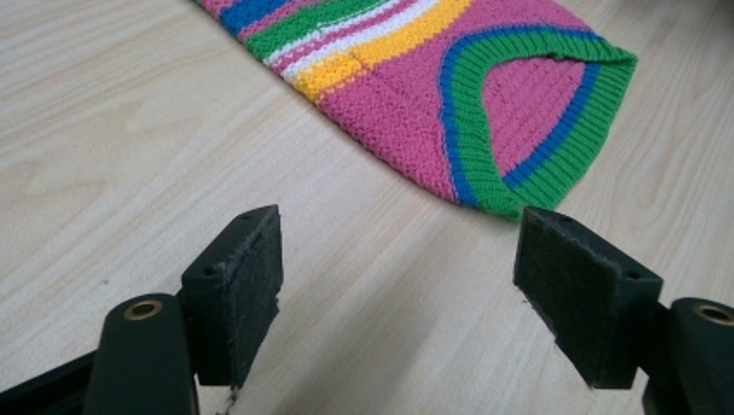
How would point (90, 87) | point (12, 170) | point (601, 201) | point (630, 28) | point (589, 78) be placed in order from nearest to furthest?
point (12, 170) < point (90, 87) < point (601, 201) < point (589, 78) < point (630, 28)

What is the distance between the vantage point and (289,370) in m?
0.116

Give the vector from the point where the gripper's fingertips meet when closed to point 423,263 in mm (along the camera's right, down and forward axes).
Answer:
(11, 13, 26)

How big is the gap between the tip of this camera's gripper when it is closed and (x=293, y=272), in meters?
0.041

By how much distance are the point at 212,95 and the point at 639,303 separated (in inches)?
6.22

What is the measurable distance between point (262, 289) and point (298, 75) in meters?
0.109

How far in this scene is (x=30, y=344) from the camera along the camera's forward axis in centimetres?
10.7

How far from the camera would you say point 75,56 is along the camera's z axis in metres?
0.153

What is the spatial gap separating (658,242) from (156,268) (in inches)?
7.94

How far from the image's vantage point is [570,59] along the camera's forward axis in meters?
0.207

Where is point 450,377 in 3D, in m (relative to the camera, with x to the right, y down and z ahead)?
(0.028, 0.056, 0.123)

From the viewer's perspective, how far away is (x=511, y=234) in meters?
0.152

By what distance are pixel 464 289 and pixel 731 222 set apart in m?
0.145

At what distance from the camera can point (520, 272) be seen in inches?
3.83

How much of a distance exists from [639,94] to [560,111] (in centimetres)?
6.3

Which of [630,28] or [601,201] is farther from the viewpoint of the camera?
[630,28]

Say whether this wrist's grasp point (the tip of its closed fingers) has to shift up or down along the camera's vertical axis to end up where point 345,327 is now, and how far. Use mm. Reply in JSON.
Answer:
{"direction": "down", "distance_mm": 32}

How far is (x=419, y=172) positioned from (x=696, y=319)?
102 mm

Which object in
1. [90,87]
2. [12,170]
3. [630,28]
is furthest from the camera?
[630,28]

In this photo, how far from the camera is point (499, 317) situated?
13.6 cm

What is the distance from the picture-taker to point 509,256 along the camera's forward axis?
0.148m

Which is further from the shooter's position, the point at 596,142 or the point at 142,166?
the point at 596,142

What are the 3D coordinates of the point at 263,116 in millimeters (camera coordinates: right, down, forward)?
(-43, -38, 156)

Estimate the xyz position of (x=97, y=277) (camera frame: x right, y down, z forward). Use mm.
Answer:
(-85, 22, 117)

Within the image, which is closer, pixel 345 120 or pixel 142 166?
pixel 142 166

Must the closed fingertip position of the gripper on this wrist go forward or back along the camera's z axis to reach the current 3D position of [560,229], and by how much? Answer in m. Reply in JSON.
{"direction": "back", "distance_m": 0.031}

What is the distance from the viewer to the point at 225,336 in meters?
0.068
